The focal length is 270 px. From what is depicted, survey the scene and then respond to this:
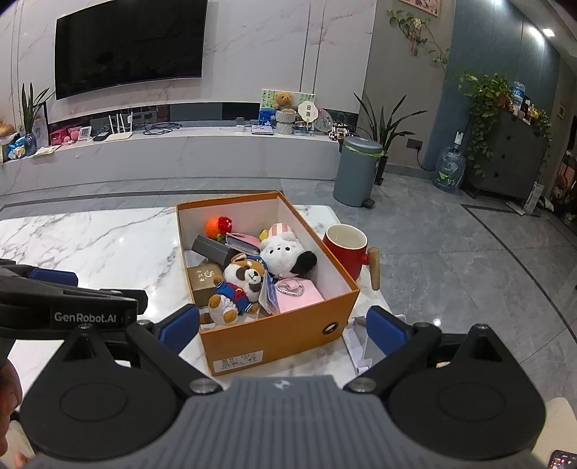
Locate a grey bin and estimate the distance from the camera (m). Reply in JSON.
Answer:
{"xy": [357, 170], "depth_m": 1.513}

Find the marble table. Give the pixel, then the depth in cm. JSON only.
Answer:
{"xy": [90, 235], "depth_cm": 55.3}

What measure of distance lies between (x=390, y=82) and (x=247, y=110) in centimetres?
114.3

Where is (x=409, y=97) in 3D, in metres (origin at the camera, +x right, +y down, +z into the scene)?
(1.039, -1.200, 1.835)

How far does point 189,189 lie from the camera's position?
1.626m

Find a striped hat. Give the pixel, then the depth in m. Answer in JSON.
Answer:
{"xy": [280, 229], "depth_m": 0.494}

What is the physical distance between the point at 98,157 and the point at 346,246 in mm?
1867

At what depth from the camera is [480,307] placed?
103.1cm

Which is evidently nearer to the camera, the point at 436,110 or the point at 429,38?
the point at 429,38

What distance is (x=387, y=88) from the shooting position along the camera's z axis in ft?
5.827

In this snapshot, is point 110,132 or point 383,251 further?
point 110,132

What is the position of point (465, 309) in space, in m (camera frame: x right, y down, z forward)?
(0.833, 0.304, 1.022)

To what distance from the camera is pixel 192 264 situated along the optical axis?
0.520 meters

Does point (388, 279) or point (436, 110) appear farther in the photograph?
point (436, 110)

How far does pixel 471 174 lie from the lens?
2099mm

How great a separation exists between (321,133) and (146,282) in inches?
67.76

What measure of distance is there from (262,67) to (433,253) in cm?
162.2

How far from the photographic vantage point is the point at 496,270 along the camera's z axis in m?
1.283

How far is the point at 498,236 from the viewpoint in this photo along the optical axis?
5.376 ft

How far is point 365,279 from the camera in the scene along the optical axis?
1.737 feet

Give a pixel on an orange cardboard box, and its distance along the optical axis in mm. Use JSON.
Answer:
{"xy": [289, 332], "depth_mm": 341}

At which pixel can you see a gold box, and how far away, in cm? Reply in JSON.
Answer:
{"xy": [204, 278], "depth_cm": 43.2}

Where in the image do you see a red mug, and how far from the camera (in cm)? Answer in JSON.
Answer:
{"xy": [346, 249], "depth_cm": 46.6}
